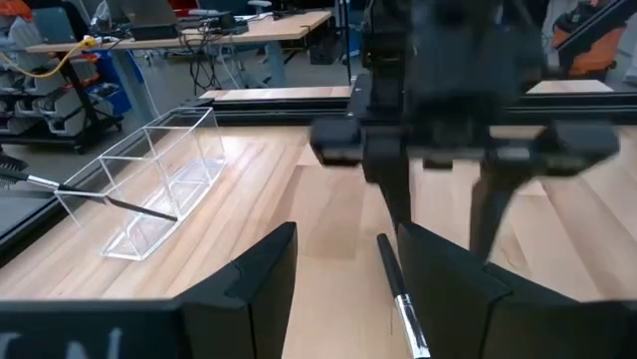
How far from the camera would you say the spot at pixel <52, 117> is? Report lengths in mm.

2303 millimeters

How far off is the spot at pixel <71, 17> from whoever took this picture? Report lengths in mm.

1928 millimeters

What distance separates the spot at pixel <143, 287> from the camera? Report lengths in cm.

27.9 centimeters

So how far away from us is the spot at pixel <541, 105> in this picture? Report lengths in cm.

45.5 centimeters

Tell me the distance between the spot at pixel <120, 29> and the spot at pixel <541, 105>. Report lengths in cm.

233.3 centimeters

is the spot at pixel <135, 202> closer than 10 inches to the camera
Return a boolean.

false

